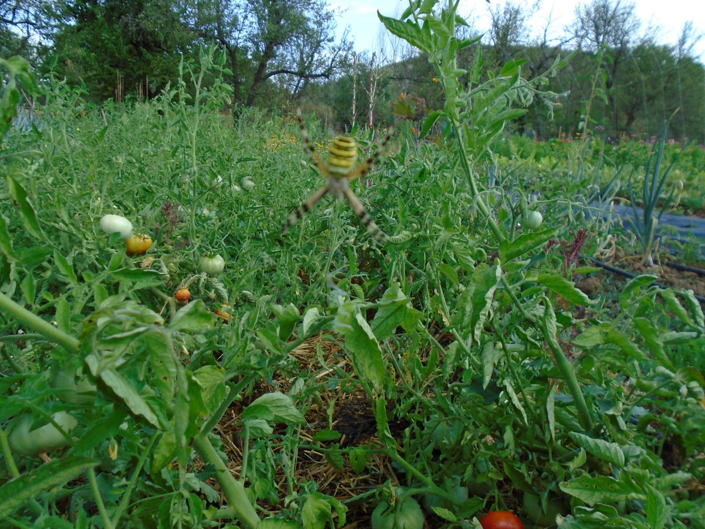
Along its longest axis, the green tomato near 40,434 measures 69mm.
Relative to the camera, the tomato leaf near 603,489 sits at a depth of 575mm.
